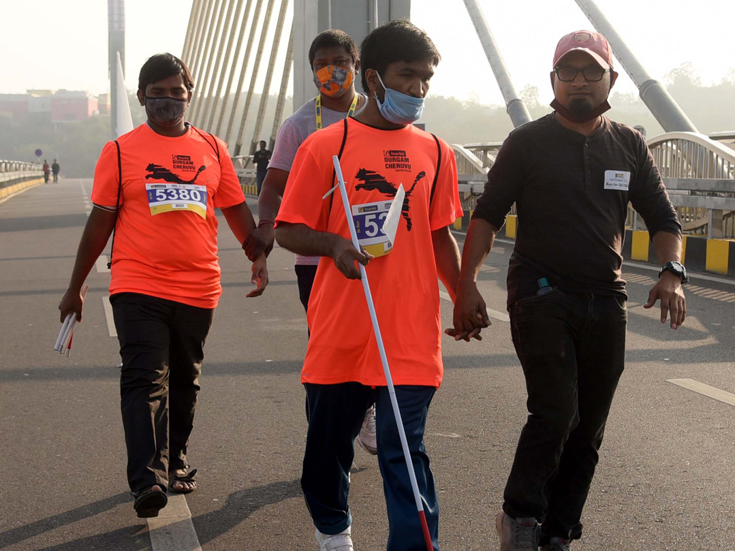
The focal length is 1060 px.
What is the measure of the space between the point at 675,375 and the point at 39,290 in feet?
24.7

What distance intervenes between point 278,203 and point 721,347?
440 centimetres

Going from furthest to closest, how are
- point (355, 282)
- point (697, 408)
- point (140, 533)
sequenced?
point (697, 408)
point (140, 533)
point (355, 282)

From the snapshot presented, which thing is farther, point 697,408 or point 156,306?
point 697,408

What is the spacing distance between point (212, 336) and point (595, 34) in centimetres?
558

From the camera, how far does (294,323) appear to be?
9085 mm

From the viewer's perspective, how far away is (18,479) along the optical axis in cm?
457

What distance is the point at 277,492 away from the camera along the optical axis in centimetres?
434

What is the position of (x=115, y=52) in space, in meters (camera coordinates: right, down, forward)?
(-6.07, -5.37, 25.47)

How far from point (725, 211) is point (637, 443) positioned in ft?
27.8

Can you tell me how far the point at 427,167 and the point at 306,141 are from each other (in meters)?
0.38

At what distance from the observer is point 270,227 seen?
14.8 feet

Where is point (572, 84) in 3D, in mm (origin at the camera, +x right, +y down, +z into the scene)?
(636, -594, 3293)

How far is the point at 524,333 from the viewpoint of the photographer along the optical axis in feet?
10.9

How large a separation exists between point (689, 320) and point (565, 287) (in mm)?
5911

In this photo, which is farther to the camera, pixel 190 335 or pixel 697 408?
pixel 697 408

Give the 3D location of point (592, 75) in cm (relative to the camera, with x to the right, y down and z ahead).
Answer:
(70, -62, 329)

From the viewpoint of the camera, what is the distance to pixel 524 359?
11.0 ft

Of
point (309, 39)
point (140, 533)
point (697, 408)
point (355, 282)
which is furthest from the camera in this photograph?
point (309, 39)

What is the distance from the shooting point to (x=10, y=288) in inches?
469

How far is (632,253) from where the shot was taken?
1419 cm

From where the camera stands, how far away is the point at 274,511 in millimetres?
4095
